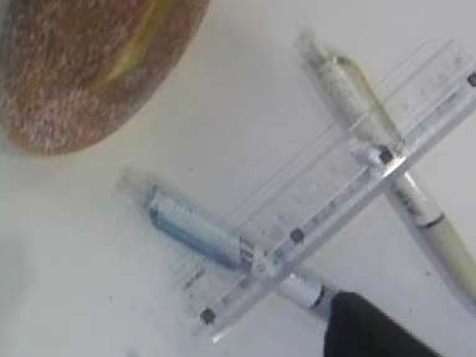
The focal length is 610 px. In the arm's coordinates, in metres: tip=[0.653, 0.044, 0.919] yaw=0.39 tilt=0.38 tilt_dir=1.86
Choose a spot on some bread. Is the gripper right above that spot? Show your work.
Bread: at (106, 10)
Where the gripper would land: (143, 252)
Offset right in the picture ≈ -0.015 m
Offset up in the picture ≈ 0.087 m
Picture right, in the arm's axes = (cos(yaw), sin(yaw)) = (cos(0.39), sin(0.39)) = (0.925, 0.380)
Picture up, in the arm's axes = (-sin(yaw), cos(yaw)) = (-0.380, 0.925)
Move = offset right × picture right + offset up × picture up = -0.015 × (0.925, 0.380) + 0.087 × (-0.380, 0.925) = (-0.047, 0.075) m
Goal = tip + move = (0.653, 0.044) + (-0.047, 0.075) = (0.606, 0.119) m
Length of the move = √((-0.047)² + 0.075²) = 0.089 m
Lined up (within 0.02 m)? 0.089 ≥ 0.02, so no
